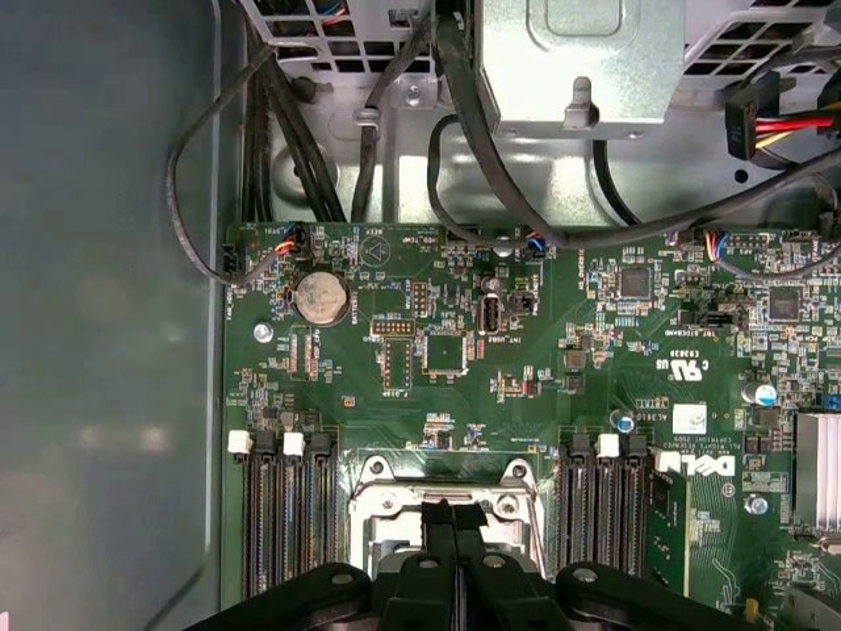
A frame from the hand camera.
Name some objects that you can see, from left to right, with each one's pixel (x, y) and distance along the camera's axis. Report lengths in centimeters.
1. black memory slot: [251, 558]; 20.4 cm
2. black cable: [277, 80]; 20.8 cm
3. black memory slot: [292, 539]; 20.4 cm
4. black cable: [421, 36]; 17.5 cm
5. black cable: [434, 157]; 21.1 cm
6. black cable: [452, 53]; 13.3 cm
7. black memory slot: [563, 487]; 20.2 cm
8. black memory slot: [581, 496]; 20.1 cm
9. black cable: [603, 176]; 20.6 cm
10. black memory slot: [607, 471]; 19.9 cm
11. black memory slot: [634, 469]; 19.3 cm
12. green motherboard: [653, 396]; 20.3 cm
13. black cable: [718, 210]; 19.0 cm
14. black cable: [816, 55]; 18.5 cm
15. black cable: [821, 263]; 19.0 cm

